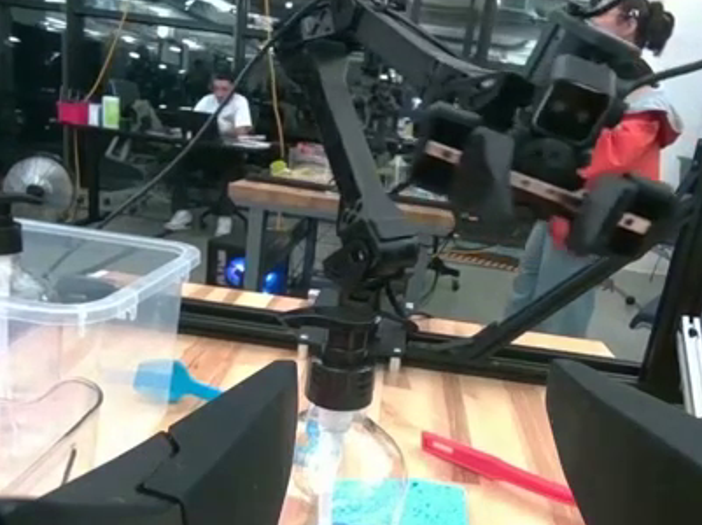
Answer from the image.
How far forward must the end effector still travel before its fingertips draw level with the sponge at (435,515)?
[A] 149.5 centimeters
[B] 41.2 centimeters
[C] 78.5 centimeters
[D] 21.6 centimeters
D
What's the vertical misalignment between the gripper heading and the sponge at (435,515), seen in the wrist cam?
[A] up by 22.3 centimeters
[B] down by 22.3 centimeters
B
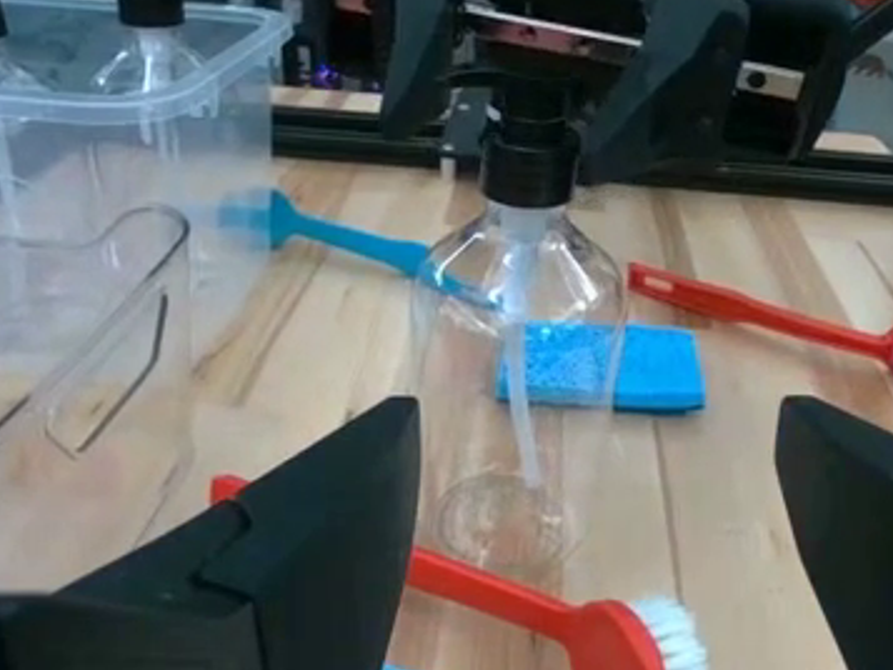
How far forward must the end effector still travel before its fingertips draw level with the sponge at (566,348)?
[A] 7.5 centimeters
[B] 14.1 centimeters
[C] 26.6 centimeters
B
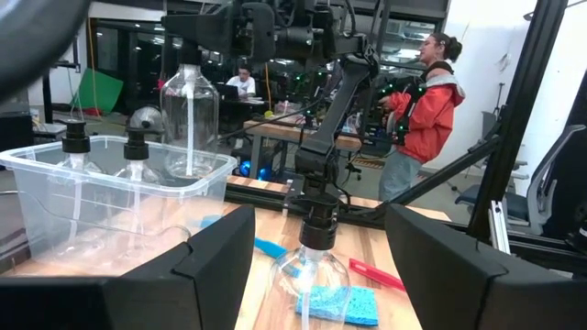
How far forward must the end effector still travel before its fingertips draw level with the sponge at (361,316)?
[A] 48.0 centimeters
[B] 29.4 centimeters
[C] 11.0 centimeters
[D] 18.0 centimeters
D
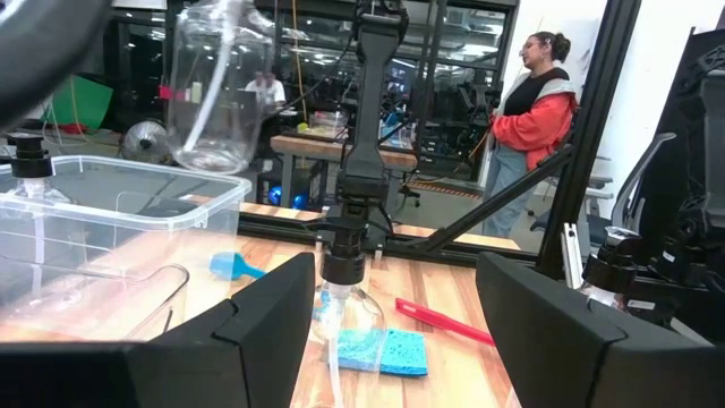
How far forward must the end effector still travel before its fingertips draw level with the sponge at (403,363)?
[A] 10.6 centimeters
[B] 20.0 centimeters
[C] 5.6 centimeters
B
